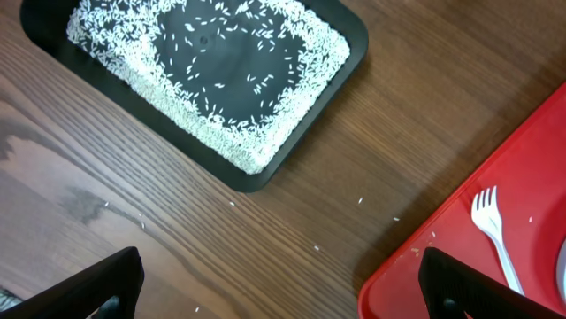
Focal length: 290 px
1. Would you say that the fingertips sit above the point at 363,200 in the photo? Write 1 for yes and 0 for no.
0.
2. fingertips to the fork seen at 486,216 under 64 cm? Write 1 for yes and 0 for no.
1
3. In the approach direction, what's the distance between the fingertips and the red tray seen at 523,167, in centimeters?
It's 18 cm.
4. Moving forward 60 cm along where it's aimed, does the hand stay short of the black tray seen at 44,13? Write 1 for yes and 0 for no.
0
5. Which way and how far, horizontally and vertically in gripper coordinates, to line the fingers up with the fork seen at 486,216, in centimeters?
To line the gripper up with the fork seen at 486,216 in its own frame, it should move 21 cm to the right and 11 cm down.
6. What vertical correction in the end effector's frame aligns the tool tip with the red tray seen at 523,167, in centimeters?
The gripper's vertical error to the red tray seen at 523,167, expressed in its own frame, is 6 cm down.
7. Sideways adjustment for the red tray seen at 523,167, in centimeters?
It comes to 24 cm to the right.
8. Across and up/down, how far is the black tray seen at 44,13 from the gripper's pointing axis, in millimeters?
Shift 225 mm to the left and 78 mm up.
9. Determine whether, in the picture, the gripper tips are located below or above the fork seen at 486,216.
The gripper tips appear below the fork seen at 486,216 in the picture.
